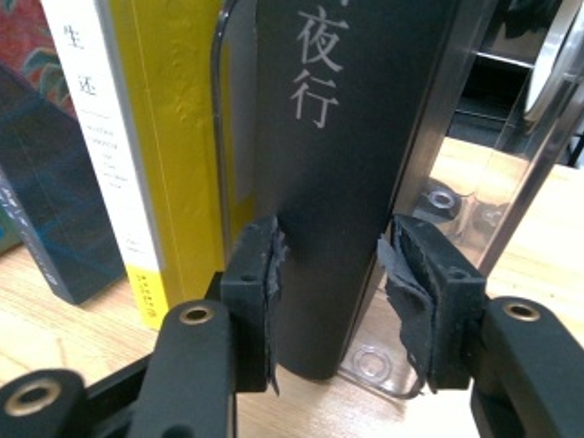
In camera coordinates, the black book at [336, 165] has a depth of 79 millimetres.
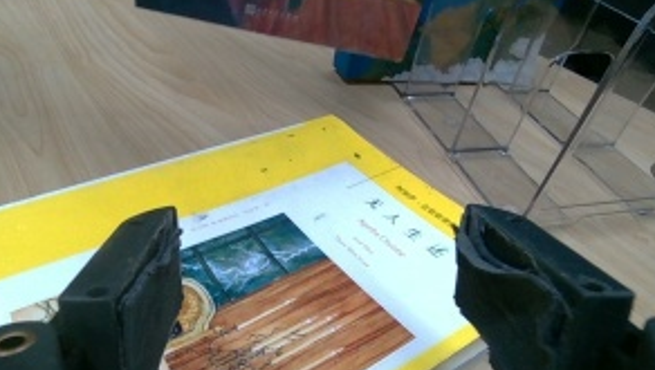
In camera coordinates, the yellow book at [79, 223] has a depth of 182 millimetres.
